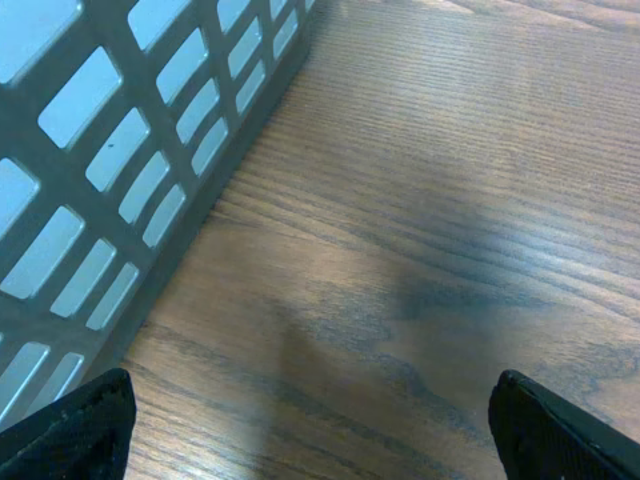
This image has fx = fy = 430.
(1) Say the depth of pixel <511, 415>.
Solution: 3.4 inches.
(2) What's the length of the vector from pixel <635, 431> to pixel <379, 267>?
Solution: 4.6 inches.
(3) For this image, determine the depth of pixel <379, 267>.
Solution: 8.0 inches.
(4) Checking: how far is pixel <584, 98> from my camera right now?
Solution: 9.3 inches.
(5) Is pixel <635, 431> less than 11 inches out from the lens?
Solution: Yes.
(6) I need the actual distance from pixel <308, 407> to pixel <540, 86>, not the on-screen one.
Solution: 8.3 inches.
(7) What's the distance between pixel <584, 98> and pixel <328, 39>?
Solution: 5.9 inches.
